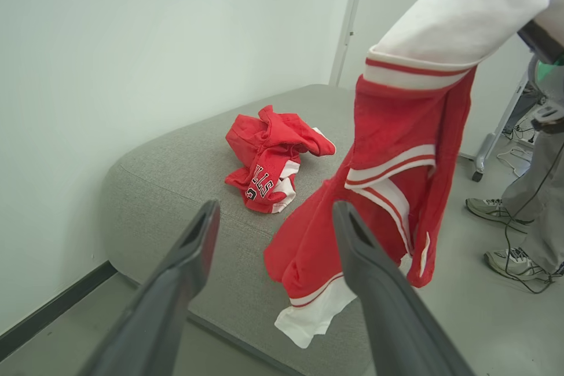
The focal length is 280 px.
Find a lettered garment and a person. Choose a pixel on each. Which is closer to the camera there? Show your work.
Lettered garment: at (266, 159), depth ≈ 40.0 cm
Person: at (559, 210), depth ≈ 77.6 cm
Comparison: 40.0 < 77.6
Closer to the camera: lettered garment
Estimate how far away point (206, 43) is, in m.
0.66
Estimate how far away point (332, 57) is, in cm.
149.2
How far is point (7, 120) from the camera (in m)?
0.37
